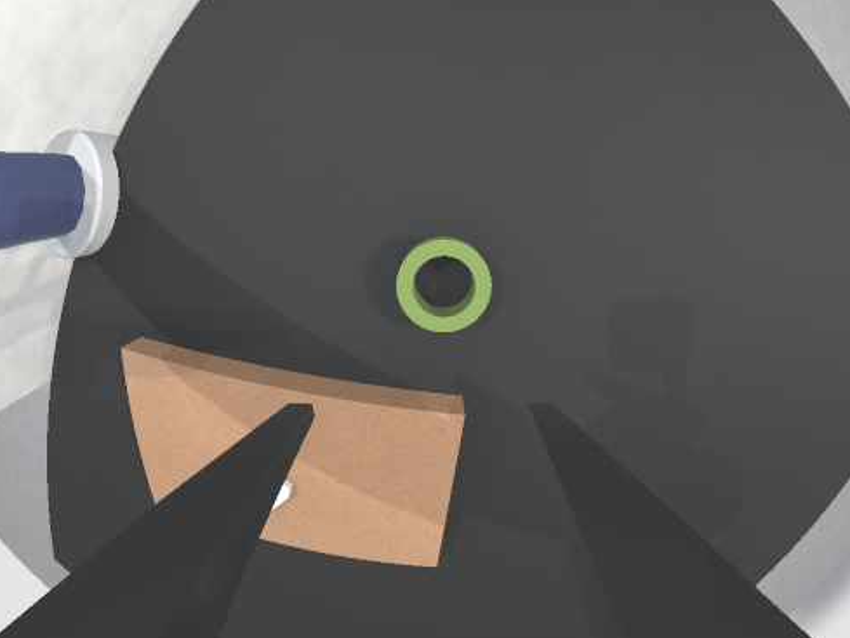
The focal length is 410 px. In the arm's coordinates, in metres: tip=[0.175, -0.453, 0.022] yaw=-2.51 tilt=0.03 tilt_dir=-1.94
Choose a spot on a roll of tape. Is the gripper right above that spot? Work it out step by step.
Roll of tape: at (451, 313)
Going straight down, the gripper lands at: (424, 323)
Offset right in the image ≈ 0.014 m
Offset up in the image ≈ 0.004 m
Image right, in the arm's axes = (cos(yaw), sin(yaw)) = (cos(-2.51), sin(-2.51)) = (-0.807, -0.590)
Image up, in the arm's axes = (-sin(yaw), cos(yaw)) = (0.590, -0.807)
Move = offset right × image right + offset up × image up = 0.014 × (-0.807, -0.590) + 0.004 × (0.590, -0.807) = (-0.009, -0.011) m
Target = tip + move = (0.175, -0.453) + (-0.009, -0.011) = (0.166, -0.464) m
Length of the move = √((-0.009)² + (-0.011)²) = 0.014 m
Lined up (within 0.02 m)? 0.014 < 0.02, so yes
